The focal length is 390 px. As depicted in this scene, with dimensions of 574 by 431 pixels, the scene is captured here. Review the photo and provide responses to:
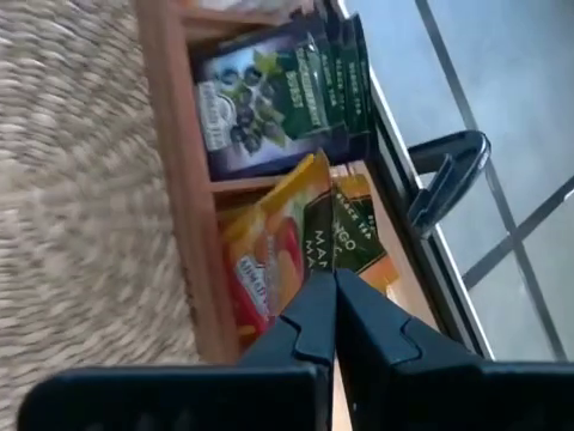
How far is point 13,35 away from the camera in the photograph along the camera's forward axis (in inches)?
7.08

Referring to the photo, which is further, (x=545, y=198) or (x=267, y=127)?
(x=545, y=198)

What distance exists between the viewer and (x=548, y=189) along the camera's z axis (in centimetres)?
189.7

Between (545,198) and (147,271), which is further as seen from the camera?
(545,198)

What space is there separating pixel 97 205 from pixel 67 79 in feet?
0.202

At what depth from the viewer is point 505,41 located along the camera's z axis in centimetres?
182.6

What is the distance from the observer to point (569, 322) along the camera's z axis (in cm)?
190.4

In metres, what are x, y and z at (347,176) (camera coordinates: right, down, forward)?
(0.026, -0.017, 0.169)

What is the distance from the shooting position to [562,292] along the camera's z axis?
6.214 feet

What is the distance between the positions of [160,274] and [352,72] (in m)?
0.135

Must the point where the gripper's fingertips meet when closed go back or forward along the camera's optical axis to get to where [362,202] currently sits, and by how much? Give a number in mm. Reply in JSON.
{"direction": "forward", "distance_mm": 60}

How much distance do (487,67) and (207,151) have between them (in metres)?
1.943

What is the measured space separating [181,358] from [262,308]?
0.064m

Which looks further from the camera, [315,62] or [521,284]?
[521,284]

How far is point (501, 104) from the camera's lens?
177.5 cm

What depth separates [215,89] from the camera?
0.182 meters

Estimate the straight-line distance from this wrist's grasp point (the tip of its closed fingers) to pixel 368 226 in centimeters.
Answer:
6.4

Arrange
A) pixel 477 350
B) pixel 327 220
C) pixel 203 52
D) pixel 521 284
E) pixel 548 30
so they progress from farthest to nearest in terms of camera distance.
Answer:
pixel 548 30, pixel 521 284, pixel 477 350, pixel 203 52, pixel 327 220

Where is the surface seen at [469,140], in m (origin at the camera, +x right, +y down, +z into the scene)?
(0.132, -0.054, 0.276)

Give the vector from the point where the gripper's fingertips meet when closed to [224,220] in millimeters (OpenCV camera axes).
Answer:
(-42, -17, 63)

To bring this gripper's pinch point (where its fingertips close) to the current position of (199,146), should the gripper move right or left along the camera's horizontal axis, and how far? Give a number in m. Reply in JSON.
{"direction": "left", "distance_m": 0.052}

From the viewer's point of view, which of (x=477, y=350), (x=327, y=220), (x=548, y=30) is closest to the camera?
(x=327, y=220)

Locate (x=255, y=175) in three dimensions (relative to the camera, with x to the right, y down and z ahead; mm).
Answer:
(-14, -18, 180)

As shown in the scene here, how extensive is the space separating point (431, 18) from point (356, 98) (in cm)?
172.4

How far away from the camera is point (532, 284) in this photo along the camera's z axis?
1.783 meters

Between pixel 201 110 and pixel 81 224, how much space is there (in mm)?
78

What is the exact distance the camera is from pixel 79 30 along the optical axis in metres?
0.192
